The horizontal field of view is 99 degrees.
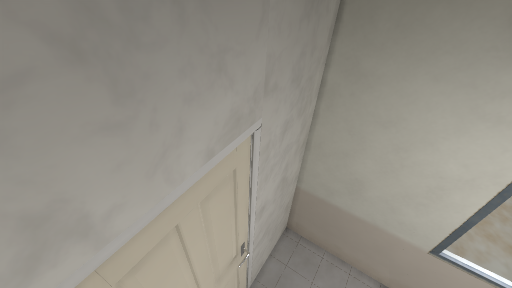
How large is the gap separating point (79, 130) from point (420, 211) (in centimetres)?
207.2

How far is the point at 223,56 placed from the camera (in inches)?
24.18

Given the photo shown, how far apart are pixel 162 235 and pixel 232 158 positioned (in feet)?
1.225

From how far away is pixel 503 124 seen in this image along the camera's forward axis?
114.8 centimetres

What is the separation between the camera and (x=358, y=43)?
131.9cm

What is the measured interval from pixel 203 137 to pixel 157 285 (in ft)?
1.943

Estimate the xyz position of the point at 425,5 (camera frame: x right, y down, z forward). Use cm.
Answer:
(82.4, -67.3, 107.9)

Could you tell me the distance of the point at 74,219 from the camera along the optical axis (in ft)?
1.418

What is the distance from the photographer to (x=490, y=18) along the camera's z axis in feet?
3.237

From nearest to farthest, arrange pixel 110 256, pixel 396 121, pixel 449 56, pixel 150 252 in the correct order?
pixel 110 256 < pixel 150 252 < pixel 449 56 < pixel 396 121

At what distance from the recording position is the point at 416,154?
146.6cm

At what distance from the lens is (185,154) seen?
63.7 cm

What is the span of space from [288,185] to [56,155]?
176.1cm

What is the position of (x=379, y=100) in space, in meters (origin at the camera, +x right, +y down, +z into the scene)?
(0.790, -0.278, 1.419)

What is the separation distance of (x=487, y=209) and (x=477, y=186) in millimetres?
184

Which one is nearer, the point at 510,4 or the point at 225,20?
the point at 225,20

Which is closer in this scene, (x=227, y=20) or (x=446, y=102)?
(x=227, y=20)

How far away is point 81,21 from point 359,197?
81.27 inches

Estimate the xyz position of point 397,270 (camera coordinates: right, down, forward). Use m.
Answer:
(1.352, 1.209, 2.120)

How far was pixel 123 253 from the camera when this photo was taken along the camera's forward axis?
23.69 inches

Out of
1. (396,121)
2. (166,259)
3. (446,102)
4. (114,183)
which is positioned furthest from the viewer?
(396,121)

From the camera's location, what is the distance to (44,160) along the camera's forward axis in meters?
0.353

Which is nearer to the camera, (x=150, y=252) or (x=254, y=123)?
(x=150, y=252)
